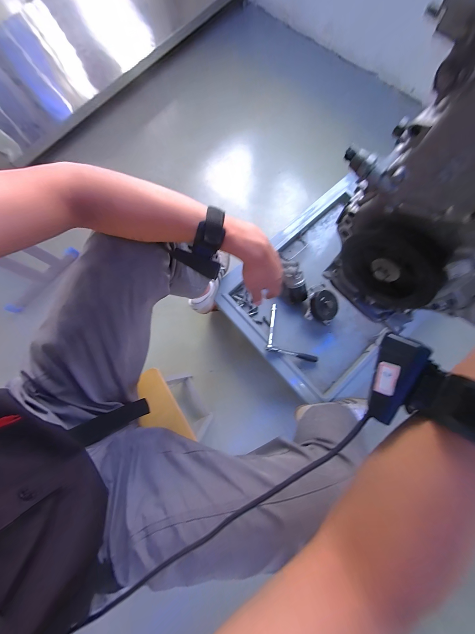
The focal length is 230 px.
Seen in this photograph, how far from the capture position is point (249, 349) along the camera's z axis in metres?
0.970

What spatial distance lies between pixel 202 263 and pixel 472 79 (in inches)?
11.70

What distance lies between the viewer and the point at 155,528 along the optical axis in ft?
0.995

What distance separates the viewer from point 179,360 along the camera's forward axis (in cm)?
97.2

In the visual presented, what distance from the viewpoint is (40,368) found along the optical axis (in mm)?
351

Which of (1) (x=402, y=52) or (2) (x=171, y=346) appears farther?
(1) (x=402, y=52)

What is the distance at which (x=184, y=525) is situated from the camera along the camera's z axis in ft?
0.949

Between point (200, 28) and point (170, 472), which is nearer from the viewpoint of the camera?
point (170, 472)

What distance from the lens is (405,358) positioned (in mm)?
172

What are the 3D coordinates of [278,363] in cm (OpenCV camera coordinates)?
(14.2, 16.3, 79.2)

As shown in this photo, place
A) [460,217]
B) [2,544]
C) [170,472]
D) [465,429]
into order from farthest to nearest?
[170,472]
[460,217]
[2,544]
[465,429]

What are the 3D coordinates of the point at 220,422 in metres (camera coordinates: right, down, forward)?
(-0.061, 0.384, 0.820)

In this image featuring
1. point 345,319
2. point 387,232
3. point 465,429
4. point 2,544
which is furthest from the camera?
point 345,319

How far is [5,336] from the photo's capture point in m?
0.946

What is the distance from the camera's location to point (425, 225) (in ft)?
0.906

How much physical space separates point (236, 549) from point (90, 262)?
0.411m

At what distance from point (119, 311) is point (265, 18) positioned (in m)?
1.845

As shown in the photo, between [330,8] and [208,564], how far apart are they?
7.746 ft

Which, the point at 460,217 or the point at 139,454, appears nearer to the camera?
the point at 460,217

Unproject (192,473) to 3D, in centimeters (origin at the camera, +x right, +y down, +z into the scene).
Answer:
(-6.8, 23.7, 34.3)

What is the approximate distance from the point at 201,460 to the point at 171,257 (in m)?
0.329

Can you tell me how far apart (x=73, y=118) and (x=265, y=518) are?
172.2cm

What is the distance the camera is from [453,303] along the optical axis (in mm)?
331
